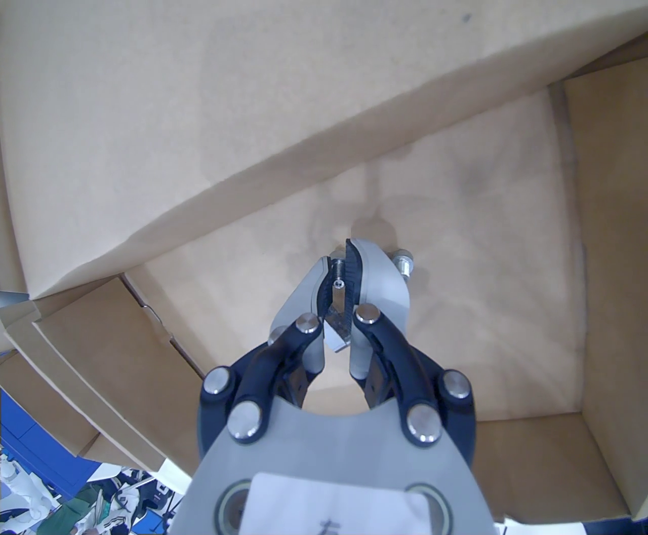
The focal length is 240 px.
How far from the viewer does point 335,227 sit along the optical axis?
134 millimetres

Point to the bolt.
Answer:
[403,263]

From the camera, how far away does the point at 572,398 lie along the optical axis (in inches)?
5.67

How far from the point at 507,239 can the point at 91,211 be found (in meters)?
0.185

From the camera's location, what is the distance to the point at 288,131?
0.193ft

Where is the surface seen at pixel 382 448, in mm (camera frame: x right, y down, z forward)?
(12, 44, 54)

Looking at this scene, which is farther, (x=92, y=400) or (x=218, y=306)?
(x=92, y=400)

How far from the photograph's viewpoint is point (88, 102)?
8.1 centimetres

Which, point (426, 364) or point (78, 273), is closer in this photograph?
point (426, 364)

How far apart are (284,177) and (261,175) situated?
0.59 inches

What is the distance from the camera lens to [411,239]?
12.7 centimetres

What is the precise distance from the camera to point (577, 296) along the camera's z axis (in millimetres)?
118

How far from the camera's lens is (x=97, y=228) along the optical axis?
92 mm

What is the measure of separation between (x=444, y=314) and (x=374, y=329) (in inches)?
3.03

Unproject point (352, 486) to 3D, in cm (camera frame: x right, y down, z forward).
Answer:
(0.4, 4.7, 4.7)

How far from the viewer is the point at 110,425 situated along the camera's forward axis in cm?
21.8

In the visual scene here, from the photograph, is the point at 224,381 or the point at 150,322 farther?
the point at 150,322

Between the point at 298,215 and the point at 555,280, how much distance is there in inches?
5.34
